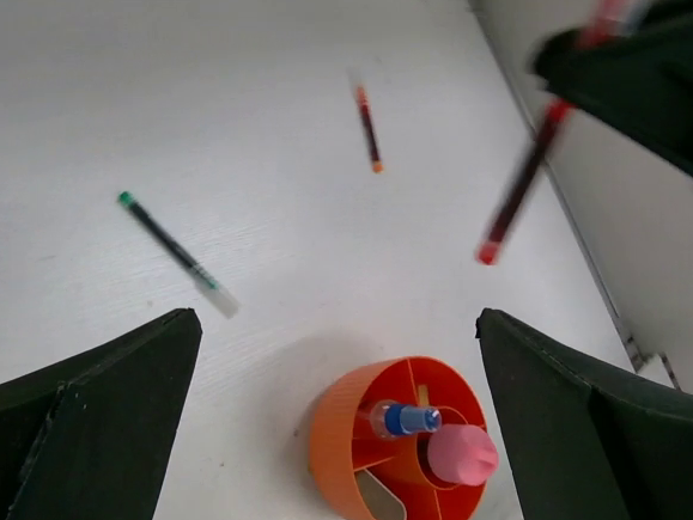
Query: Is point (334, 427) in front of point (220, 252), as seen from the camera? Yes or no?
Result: yes
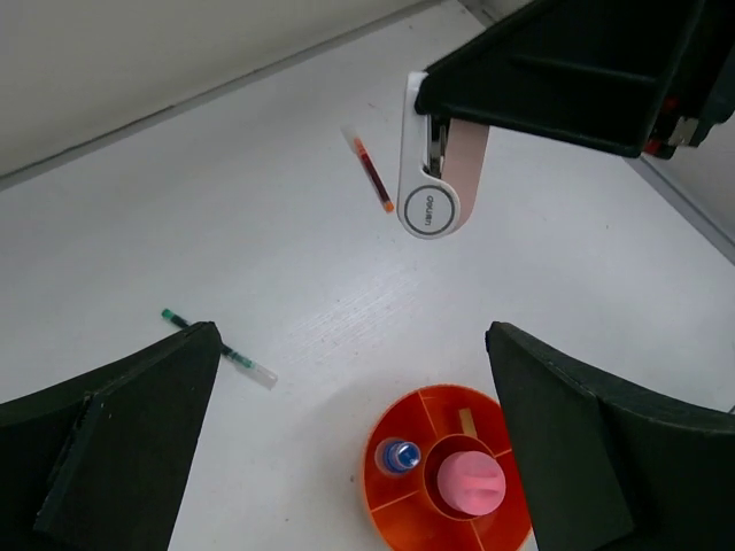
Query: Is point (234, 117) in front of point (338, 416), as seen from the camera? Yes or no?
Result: no
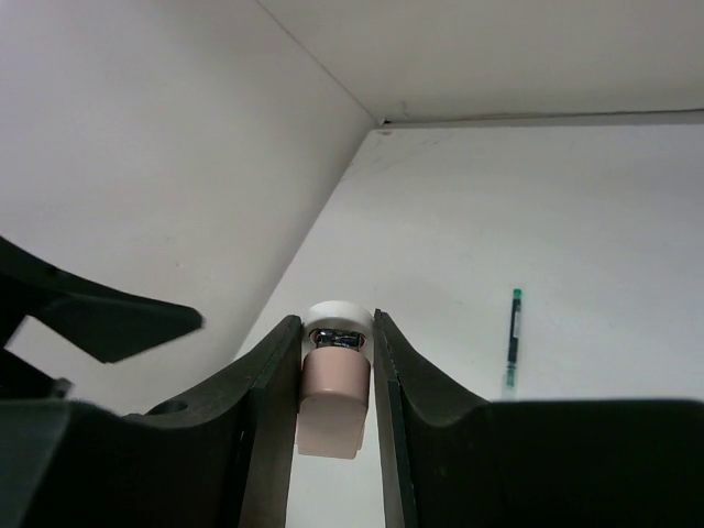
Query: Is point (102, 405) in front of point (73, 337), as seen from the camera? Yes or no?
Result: no
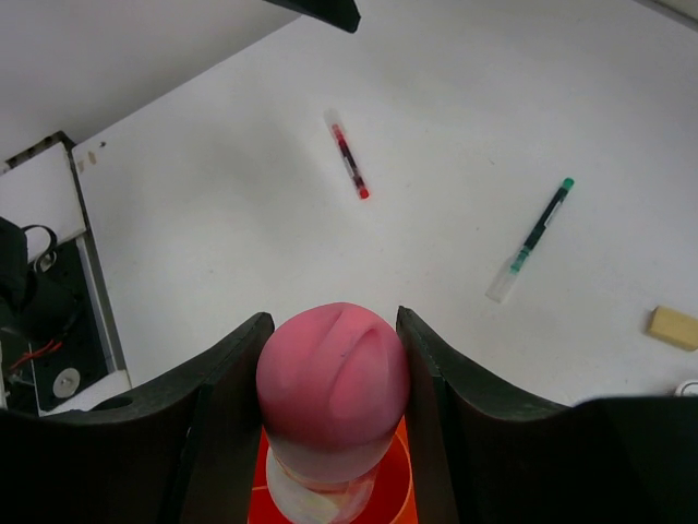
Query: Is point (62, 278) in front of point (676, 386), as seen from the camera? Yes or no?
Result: no
